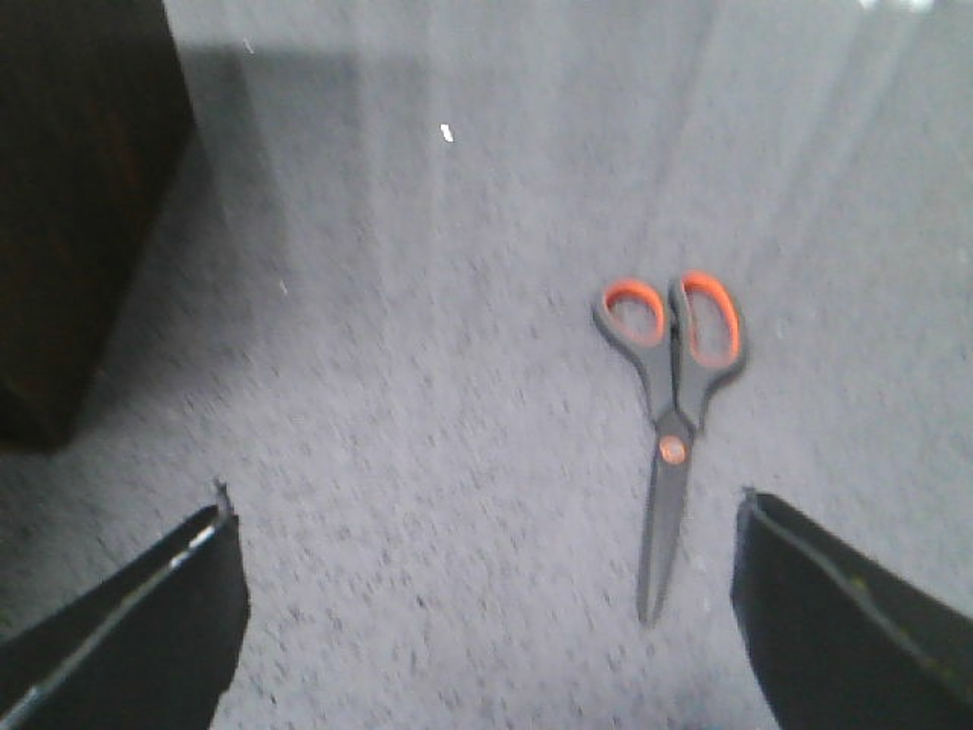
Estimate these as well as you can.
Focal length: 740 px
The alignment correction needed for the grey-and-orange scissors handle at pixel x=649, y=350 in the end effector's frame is 3.2 in to the right and 2.4 in down.
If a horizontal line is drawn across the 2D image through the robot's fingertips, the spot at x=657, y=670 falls below it.
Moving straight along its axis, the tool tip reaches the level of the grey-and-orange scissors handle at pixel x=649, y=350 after 9.7 in.
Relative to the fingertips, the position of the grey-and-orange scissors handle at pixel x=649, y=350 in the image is higher.
